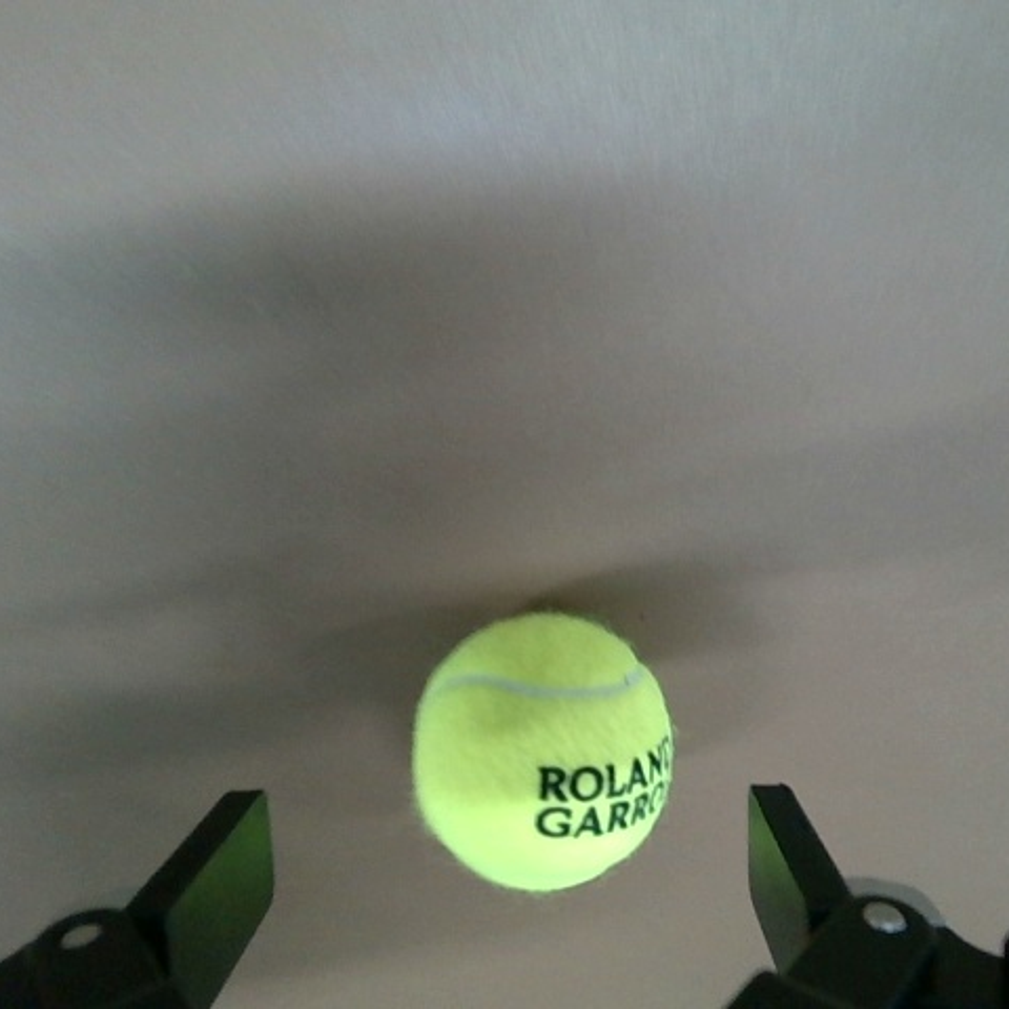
Any idea how wide the tennis ball is?
=> 6.3 centimetres
please estimate depth for the tennis ball
=> 18.4 centimetres
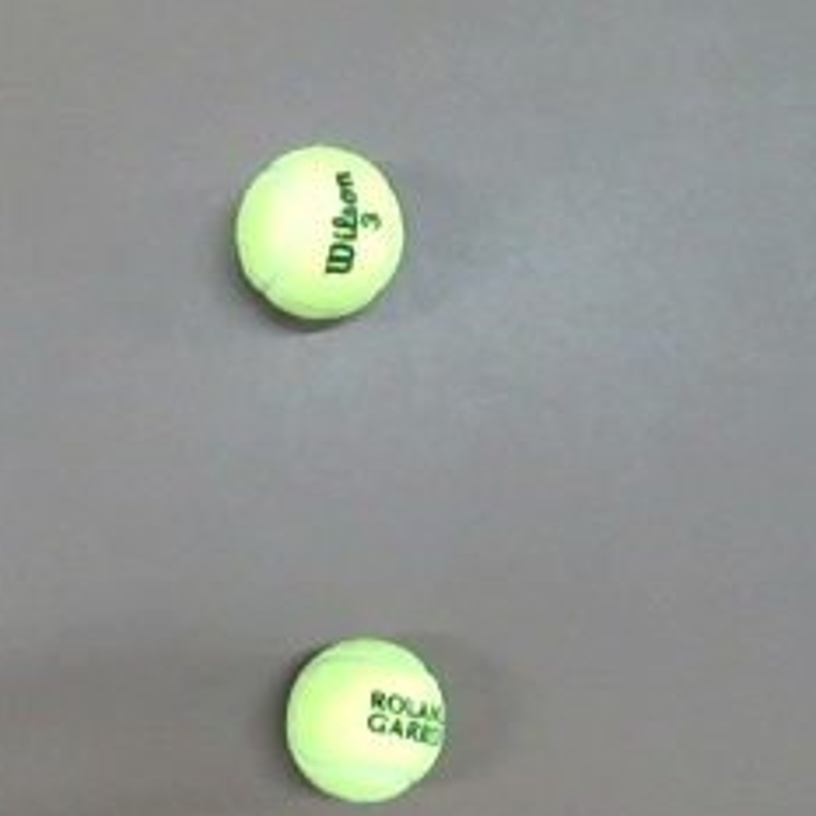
please estimate depth for the tennis ball at pixel [320, 215]
=> 53.0 centimetres
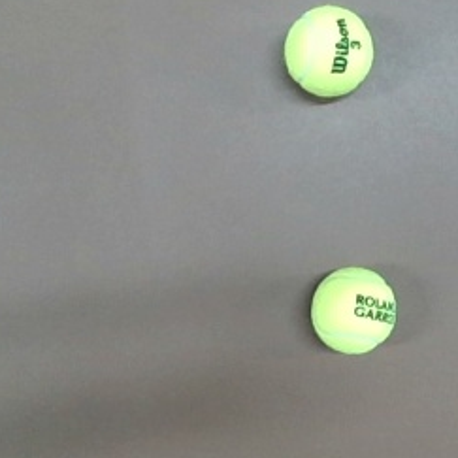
please estimate depth for the tennis ball at pixel [330, 44]
=> 53.9 centimetres
